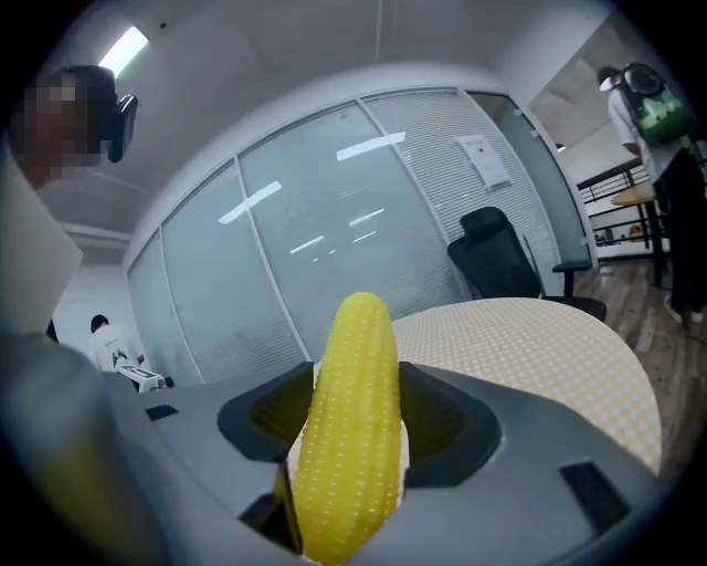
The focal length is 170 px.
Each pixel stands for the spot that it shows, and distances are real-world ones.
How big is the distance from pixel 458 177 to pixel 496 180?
13.22 inches

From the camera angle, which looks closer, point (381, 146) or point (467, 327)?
point (467, 327)

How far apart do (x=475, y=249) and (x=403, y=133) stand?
3.132 ft

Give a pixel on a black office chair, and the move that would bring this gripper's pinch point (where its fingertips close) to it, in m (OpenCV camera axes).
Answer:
(504, 265), offset (0.852, -0.149, 0.653)

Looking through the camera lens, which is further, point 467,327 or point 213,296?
point 213,296

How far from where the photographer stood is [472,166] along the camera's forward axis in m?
0.92

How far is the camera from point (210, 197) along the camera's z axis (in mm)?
1019

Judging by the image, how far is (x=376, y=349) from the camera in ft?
0.30

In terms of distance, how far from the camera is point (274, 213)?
39.03 inches

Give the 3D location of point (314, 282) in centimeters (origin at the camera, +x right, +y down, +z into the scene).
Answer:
(-24.3, -0.2, 98.6)

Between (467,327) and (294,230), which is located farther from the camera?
(294,230)

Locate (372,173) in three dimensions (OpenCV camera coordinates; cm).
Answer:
(11.6, -70.6, 95.9)

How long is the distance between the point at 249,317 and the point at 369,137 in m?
1.50

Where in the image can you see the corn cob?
(352, 432)

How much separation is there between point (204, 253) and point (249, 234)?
1.475 ft

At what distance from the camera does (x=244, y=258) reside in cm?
100.2

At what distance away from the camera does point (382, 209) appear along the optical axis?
96.2cm

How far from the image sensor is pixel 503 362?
0.26 metres

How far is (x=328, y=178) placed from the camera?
973 mm
